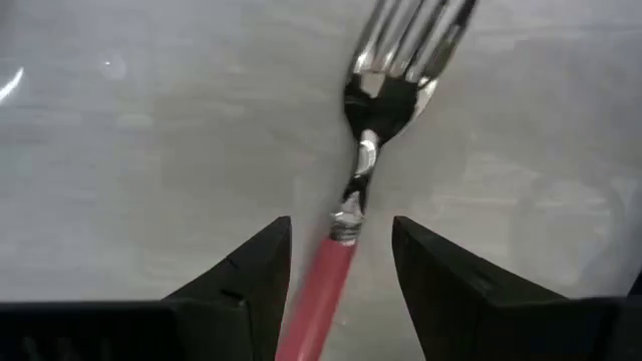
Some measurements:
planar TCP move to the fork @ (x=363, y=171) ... right: 1 cm, up: 1 cm
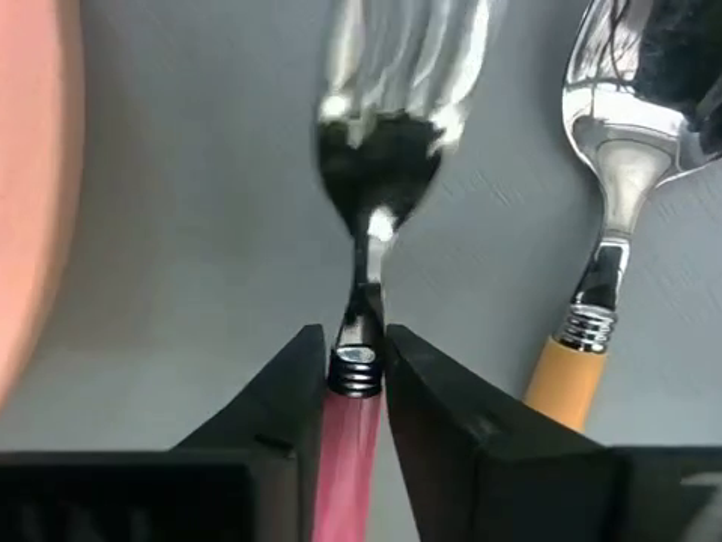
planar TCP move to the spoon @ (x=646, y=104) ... right: 6 cm, up: 5 cm
